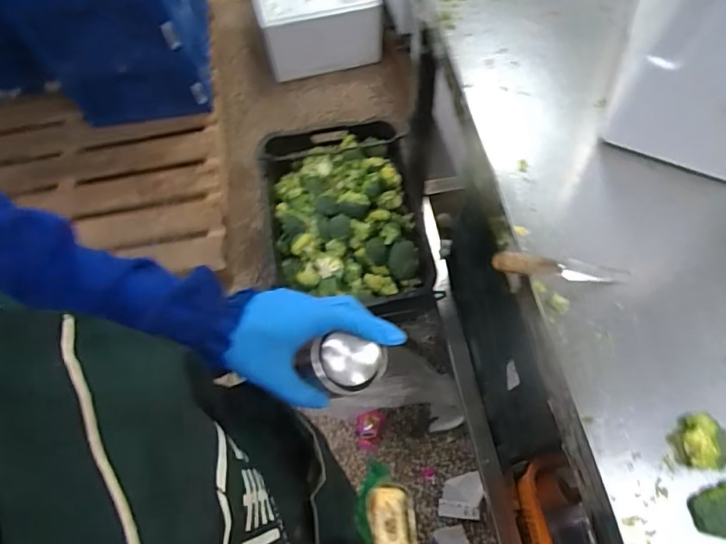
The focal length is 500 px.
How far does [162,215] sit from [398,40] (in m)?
1.148

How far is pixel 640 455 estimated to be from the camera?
21.71 inches

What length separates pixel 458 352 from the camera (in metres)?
1.411

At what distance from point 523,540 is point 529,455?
0.956 feet

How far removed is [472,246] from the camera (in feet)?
3.866

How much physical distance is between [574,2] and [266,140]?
0.959m

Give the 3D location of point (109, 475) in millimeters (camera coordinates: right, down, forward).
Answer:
(-118, 95, 240)

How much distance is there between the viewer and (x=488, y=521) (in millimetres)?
1261

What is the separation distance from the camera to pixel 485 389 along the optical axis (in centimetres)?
126.1

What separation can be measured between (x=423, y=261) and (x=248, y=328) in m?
1.028

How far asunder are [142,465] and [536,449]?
0.982 m

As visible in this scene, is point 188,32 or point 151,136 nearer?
point 188,32

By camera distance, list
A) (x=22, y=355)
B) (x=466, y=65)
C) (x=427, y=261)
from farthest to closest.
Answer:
(x=427, y=261)
(x=466, y=65)
(x=22, y=355)

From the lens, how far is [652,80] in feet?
2.091

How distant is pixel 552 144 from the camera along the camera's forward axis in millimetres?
765

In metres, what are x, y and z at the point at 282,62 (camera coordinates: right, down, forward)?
(-0.316, -0.837, 2.029)

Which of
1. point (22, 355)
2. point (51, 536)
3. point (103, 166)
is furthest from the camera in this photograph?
point (103, 166)

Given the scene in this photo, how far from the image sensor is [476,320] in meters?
1.309

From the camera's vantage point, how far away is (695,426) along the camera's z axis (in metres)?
0.531

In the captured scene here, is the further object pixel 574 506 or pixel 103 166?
pixel 103 166

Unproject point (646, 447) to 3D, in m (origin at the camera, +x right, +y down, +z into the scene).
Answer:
(0.333, 0.206, 0.555)

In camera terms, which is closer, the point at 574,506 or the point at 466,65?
the point at 466,65

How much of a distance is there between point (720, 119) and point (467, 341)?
0.864m
